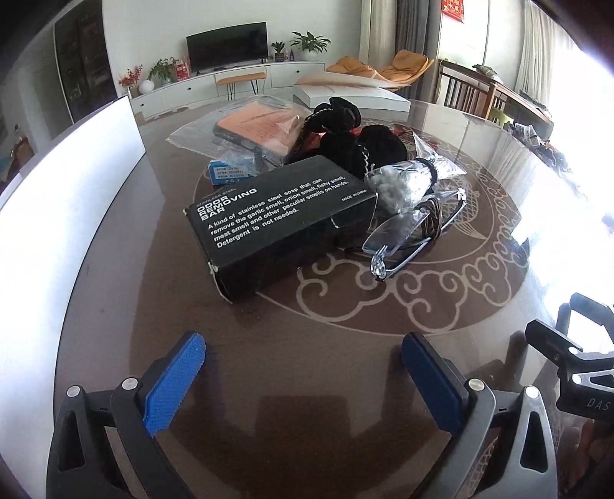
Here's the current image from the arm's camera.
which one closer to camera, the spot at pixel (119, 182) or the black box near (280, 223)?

The black box near (280, 223).

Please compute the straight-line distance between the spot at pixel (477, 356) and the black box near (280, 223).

13.9 cm.

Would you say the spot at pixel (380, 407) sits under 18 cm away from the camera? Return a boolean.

True

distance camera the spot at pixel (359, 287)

13.6 cm.

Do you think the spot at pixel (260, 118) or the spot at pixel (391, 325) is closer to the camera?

The spot at pixel (391, 325).

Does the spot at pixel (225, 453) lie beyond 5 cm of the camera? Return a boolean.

True

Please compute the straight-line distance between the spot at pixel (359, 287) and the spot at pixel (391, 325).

3.0 cm.

